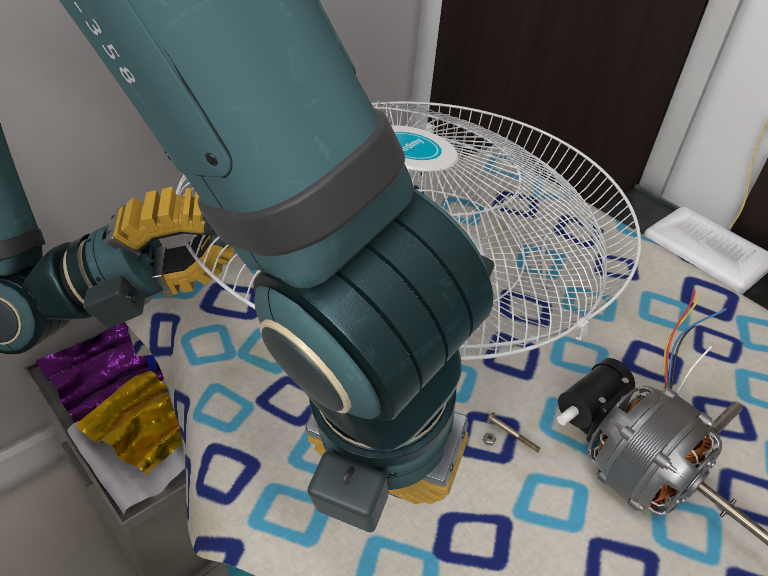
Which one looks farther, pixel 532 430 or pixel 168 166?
pixel 168 166

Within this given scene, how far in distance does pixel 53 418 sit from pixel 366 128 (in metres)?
1.125

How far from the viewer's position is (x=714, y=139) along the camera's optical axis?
103.5 centimetres

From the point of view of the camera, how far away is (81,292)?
562 millimetres

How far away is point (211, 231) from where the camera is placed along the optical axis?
1.862 ft

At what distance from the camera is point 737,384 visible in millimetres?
658

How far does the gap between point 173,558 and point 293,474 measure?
28.67 inches

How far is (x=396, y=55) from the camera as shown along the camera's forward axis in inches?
55.01

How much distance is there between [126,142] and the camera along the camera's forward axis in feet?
3.603

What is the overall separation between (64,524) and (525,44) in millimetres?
1226

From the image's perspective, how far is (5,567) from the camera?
1.212 m

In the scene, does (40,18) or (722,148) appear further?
(722,148)

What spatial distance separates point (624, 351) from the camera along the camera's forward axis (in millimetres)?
681

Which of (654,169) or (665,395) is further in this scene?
(654,169)

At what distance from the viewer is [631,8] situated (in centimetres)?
103.0

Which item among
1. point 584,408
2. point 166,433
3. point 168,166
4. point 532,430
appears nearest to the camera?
point 584,408

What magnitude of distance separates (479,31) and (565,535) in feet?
3.290

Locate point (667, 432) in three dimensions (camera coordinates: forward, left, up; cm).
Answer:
(50.8, -21.2, -10.8)

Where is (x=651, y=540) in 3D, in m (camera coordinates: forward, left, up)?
(0.530, -0.209, -0.197)

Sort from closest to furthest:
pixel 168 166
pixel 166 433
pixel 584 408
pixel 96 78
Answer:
pixel 584 408
pixel 96 78
pixel 166 433
pixel 168 166

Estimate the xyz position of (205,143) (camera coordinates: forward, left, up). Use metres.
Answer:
(0.184, 0.048, 0.039)

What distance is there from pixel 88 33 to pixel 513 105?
1.174 metres

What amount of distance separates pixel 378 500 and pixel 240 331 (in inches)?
15.18
